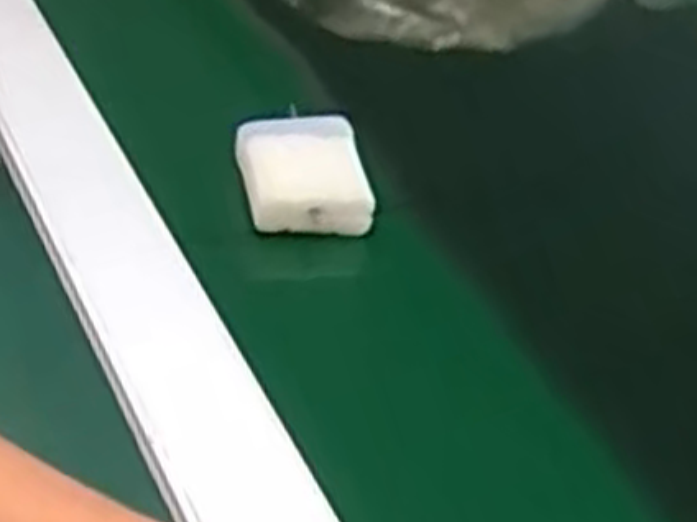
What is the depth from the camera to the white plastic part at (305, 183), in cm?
46.9
